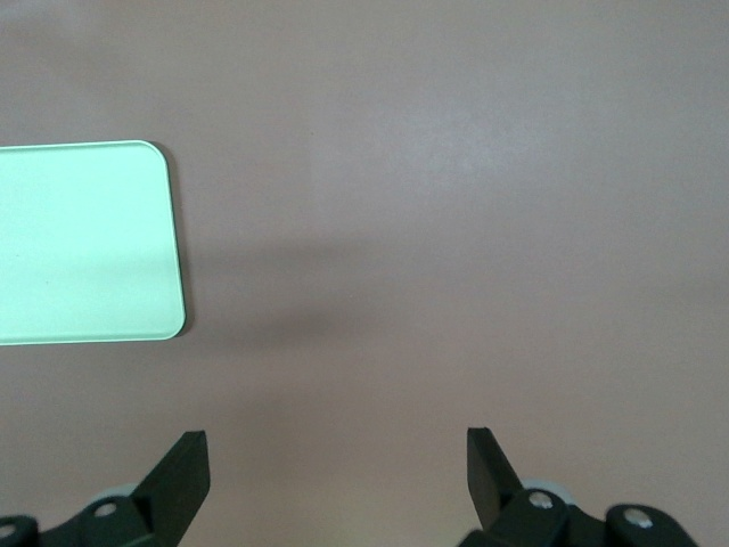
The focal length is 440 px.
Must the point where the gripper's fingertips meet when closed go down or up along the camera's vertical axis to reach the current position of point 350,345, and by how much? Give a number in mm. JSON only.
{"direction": "down", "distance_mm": 37}

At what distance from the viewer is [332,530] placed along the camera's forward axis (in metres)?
0.663

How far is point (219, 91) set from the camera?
0.554 meters

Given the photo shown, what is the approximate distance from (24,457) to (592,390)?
837 mm

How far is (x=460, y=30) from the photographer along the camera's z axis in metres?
0.532

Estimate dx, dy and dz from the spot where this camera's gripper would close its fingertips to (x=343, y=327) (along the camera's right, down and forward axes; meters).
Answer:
(-0.022, 0.012, 0.442)

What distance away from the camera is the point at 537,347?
601mm

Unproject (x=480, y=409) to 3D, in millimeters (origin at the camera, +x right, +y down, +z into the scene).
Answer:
(159, 189, 620)

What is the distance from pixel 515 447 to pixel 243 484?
1.325 ft

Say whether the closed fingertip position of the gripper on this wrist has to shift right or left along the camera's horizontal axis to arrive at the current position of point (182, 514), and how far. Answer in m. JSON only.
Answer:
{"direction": "left", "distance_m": 0.044}

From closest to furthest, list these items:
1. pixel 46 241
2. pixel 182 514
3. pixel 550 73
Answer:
pixel 182 514 → pixel 550 73 → pixel 46 241

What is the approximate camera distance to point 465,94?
546mm

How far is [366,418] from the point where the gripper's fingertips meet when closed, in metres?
0.487

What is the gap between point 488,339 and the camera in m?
0.602

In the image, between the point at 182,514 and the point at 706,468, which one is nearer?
the point at 182,514

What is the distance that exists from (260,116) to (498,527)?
55.4 cm

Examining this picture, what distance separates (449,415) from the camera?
24.53 inches

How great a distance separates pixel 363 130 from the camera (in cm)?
55.8

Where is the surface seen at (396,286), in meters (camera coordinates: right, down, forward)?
(0.040, 0.015, 0.593)

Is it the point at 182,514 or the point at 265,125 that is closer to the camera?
the point at 182,514

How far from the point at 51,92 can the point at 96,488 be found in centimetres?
56.7

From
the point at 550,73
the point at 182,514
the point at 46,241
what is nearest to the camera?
the point at 182,514

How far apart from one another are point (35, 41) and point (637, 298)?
2.762ft

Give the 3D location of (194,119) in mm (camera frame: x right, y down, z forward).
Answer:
(-222, -200, 561)

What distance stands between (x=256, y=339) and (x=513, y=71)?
0.481 meters

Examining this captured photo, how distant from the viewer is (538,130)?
55.1cm

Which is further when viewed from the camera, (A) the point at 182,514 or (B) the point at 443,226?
(B) the point at 443,226
